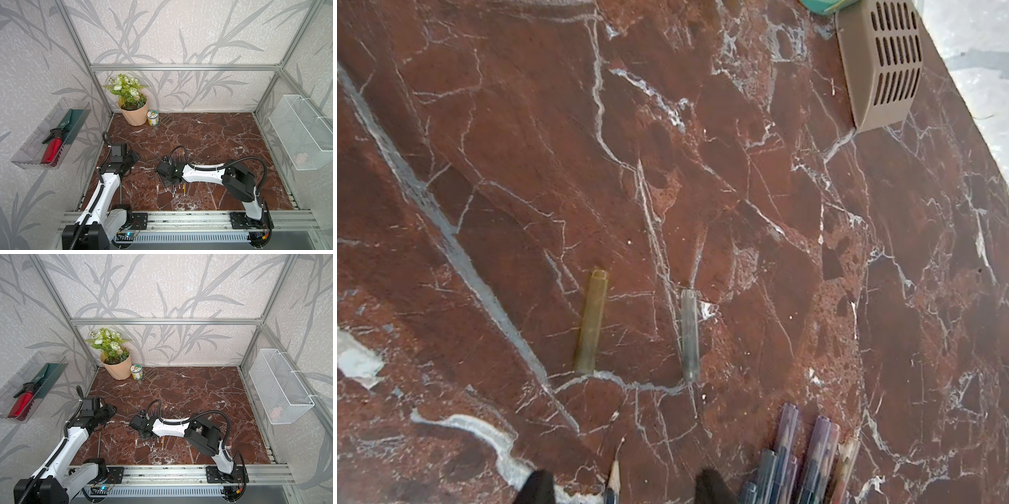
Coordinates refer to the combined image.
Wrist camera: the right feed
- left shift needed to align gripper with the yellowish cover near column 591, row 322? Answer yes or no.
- yes
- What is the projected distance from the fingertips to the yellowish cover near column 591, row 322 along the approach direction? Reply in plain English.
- Along where the gripper points, the separation between its tips and the yellowish cover near column 591, row 322 is 4.6 in.
